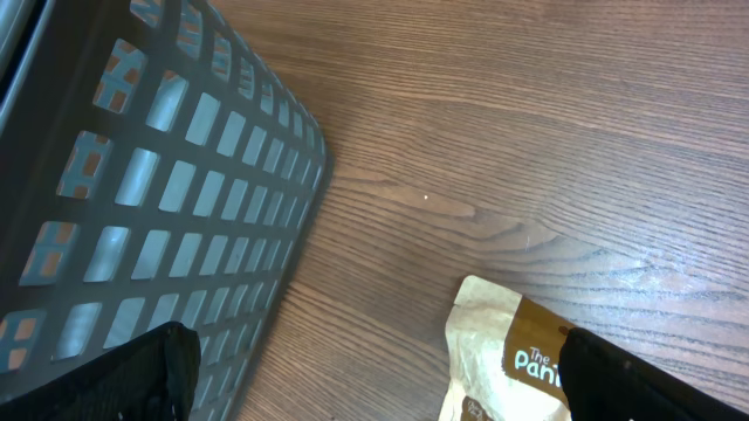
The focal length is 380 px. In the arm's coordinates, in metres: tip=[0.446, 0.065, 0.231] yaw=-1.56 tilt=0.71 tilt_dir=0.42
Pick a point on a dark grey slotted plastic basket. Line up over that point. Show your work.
Dark grey slotted plastic basket: pixel (167, 161)
Going straight down, the gripper lands at: (461, 303)
Offset right in the image: about -0.112 m
Offset up in the image: about 0.069 m
Image right, in the arm's axes = (cos(yaw), sin(yaw)) = (cos(-1.56), sin(-1.56)) = (0.011, -1.000)
Image up, in the arm's axes = (-sin(yaw), cos(yaw)) = (1.000, 0.011)
Move = offset right * image right + offset up * image up = -0.112 * (0.011, -1.000) + 0.069 * (1.000, 0.011) = (0.068, 0.113) m
Goal = tip + move = (0.446, 0.065) + (0.068, 0.113) = (0.514, 0.178) m
Distance to move = sqrt(0.068^2 + 0.113^2) = 0.132 m
Lined up before moving (within 0.02 m)? 0.132 >= 0.02, so no
